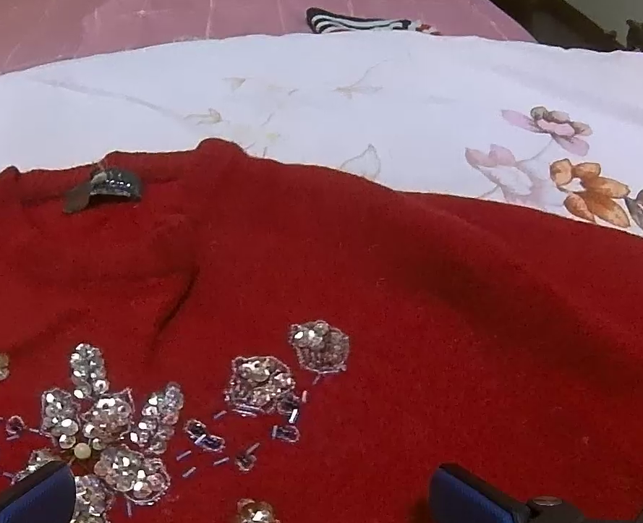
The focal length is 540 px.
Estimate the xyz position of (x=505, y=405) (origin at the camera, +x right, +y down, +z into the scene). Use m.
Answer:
(0.066, 0.048, 0.176)

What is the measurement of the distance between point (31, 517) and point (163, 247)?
0.450ft

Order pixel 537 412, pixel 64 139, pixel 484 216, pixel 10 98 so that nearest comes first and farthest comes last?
pixel 537 412
pixel 484 216
pixel 64 139
pixel 10 98

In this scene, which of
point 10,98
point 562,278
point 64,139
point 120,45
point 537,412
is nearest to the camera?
point 537,412

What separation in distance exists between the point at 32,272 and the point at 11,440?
0.084m

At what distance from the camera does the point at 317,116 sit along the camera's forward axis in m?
0.315

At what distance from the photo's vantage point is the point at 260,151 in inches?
11.41

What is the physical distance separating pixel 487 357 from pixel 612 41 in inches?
120.94

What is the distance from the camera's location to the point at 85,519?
141 mm

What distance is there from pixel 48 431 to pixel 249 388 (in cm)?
7.3

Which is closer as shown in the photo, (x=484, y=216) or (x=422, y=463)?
(x=422, y=463)

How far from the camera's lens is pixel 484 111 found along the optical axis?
33.1 cm

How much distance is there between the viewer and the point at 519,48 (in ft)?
1.340

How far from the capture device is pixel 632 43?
5.857 feet

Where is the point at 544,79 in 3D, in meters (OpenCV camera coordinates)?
(0.171, -0.141, 0.369)

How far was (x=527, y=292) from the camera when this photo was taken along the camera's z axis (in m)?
0.198

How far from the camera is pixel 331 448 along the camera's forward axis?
16.4 cm

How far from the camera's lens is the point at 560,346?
0.189m

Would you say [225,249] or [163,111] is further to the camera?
[163,111]

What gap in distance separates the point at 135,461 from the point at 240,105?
0.230 m

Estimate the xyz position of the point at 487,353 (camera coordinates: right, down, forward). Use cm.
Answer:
(6.2, 3.2, 19.1)

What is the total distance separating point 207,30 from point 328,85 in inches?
29.29

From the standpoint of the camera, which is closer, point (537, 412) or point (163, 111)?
point (537, 412)
